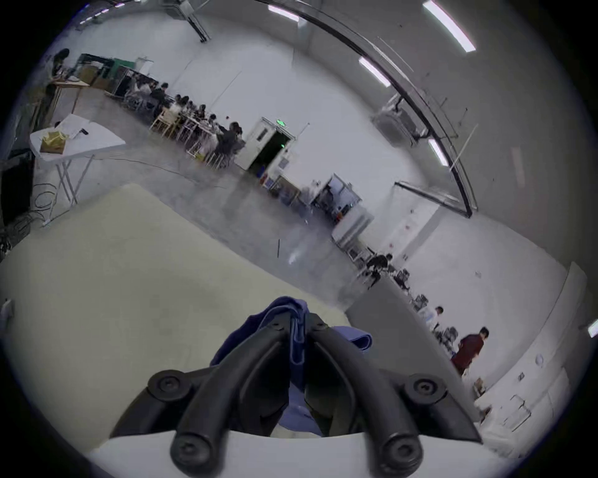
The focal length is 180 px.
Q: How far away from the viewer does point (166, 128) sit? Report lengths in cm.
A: 330.4 cm
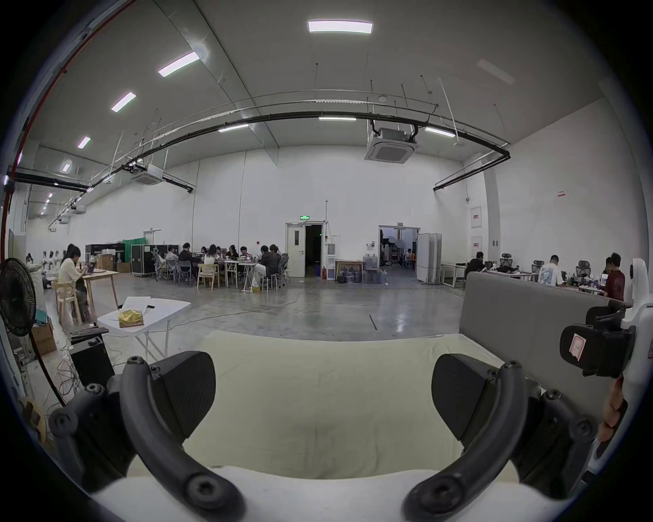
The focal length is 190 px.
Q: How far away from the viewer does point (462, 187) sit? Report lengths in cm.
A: 684.1 cm
